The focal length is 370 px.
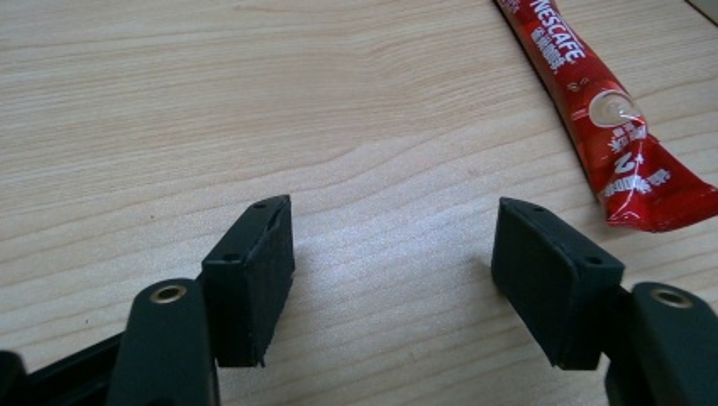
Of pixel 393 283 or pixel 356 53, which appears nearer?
pixel 393 283

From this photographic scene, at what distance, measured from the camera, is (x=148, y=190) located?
121mm

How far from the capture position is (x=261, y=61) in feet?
0.502

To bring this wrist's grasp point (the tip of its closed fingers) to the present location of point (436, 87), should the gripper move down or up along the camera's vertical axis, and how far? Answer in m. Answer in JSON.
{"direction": "up", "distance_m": 0.053}

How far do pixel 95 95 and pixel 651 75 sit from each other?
22.6cm

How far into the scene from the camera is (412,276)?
0.108 meters

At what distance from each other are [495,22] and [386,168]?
9.8cm

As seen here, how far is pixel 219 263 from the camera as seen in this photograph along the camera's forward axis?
64mm

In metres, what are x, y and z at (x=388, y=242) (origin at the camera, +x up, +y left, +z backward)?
(-0.012, -0.010, -0.113)

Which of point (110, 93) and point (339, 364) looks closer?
point (339, 364)

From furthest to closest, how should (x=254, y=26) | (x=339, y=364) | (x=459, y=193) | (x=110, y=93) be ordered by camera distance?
(x=254, y=26)
(x=110, y=93)
(x=459, y=193)
(x=339, y=364)

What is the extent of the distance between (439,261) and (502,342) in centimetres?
2.7

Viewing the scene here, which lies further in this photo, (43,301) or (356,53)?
(356,53)

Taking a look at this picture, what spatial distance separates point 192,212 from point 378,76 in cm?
8.8

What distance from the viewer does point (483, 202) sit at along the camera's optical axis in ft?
0.397

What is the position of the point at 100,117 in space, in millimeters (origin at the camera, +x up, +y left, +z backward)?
(32, 97, -137)

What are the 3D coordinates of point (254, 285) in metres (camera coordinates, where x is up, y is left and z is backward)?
(-0.015, 0.019, -0.067)

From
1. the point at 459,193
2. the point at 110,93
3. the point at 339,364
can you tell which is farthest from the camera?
the point at 110,93

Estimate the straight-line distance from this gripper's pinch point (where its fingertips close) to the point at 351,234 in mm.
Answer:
13

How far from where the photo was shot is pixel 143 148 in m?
0.130

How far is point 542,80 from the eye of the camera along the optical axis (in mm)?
146

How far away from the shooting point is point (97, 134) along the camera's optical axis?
0.436ft

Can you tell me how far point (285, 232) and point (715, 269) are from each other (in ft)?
0.419

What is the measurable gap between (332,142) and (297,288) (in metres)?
0.054

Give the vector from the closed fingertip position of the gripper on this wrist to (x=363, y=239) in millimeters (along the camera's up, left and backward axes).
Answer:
(-5, 9, -1)

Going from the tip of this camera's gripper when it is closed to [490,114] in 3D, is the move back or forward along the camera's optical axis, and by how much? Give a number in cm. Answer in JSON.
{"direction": "forward", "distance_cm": 2.8}

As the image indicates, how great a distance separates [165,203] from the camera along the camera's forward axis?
0.119m
